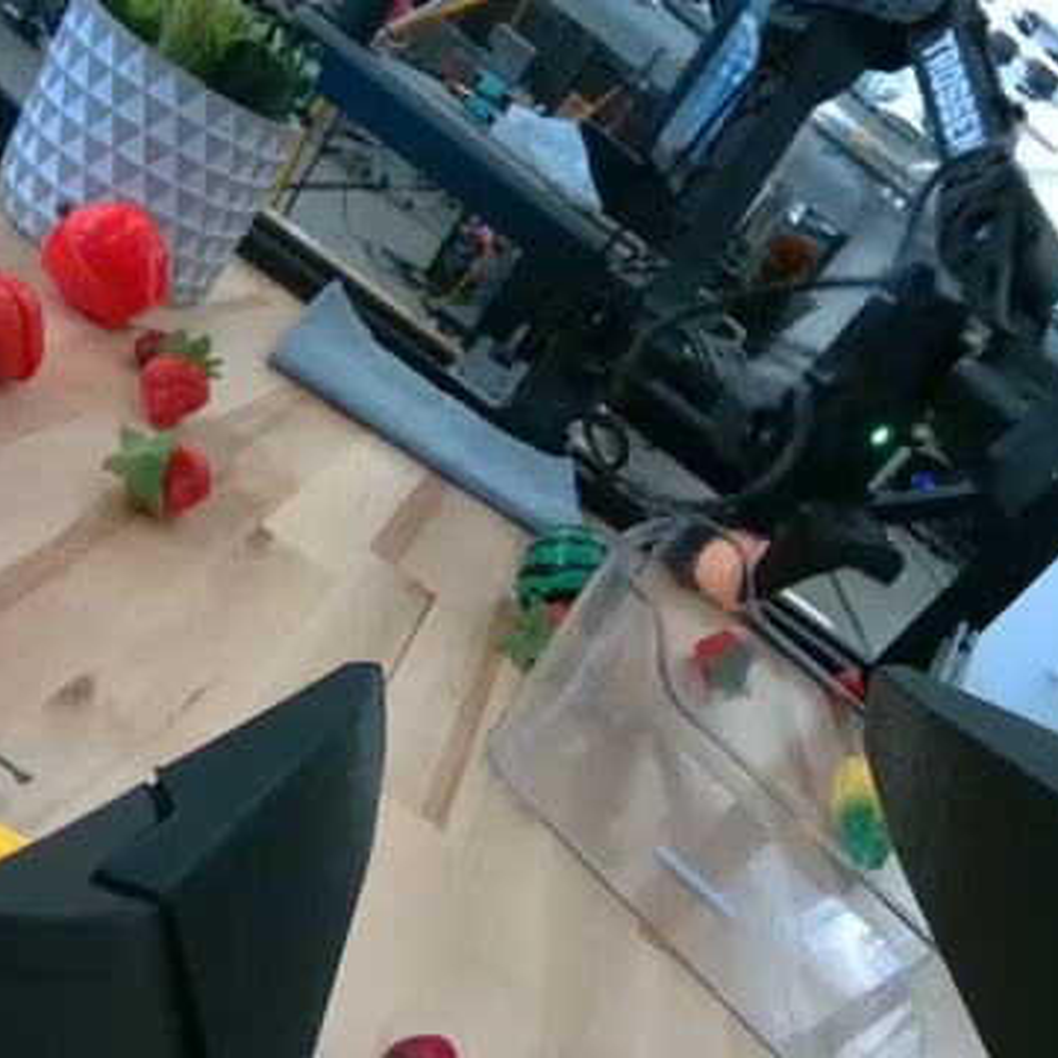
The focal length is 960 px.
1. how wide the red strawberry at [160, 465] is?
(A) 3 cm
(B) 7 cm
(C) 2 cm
(A)
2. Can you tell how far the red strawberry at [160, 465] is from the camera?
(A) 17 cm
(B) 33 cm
(B)
